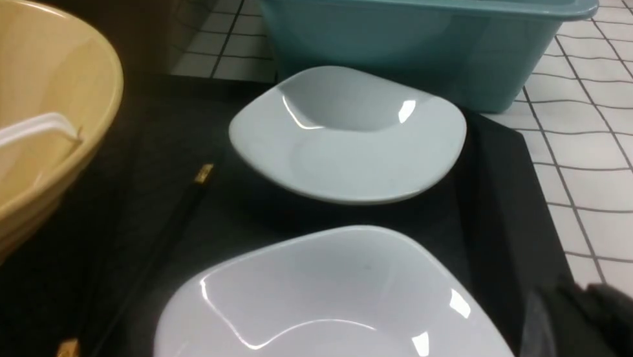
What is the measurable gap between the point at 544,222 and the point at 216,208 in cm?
17.6

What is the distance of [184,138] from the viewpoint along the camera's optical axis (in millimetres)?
383

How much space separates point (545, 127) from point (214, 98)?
0.772ft

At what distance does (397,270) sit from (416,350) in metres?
0.037

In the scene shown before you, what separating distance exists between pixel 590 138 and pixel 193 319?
0.985 ft

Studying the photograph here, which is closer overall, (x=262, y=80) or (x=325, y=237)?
(x=325, y=237)

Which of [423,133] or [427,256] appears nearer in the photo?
[427,256]

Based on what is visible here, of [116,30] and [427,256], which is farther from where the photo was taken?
[116,30]

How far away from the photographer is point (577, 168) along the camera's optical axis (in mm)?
373

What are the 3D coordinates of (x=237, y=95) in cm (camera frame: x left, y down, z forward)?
(5.5, -5.8, 41.7)

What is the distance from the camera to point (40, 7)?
1.037ft

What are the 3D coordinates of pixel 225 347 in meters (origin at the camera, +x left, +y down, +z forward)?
(0.037, 0.070, 0.247)

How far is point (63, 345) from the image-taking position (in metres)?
0.243

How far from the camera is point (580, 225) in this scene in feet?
1.090

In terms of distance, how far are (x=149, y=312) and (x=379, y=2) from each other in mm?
213

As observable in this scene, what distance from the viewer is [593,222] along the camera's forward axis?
0.335 metres

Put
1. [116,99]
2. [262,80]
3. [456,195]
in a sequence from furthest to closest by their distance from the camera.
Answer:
1. [262,80]
2. [456,195]
3. [116,99]

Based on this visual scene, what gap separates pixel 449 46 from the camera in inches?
14.79

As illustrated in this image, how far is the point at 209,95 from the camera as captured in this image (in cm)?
41.8

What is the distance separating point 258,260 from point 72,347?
0.081 meters

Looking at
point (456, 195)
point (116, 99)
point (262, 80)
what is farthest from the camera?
point (262, 80)

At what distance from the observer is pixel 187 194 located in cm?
33.3

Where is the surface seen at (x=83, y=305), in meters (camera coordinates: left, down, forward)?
(0.107, 0.058, 0.280)
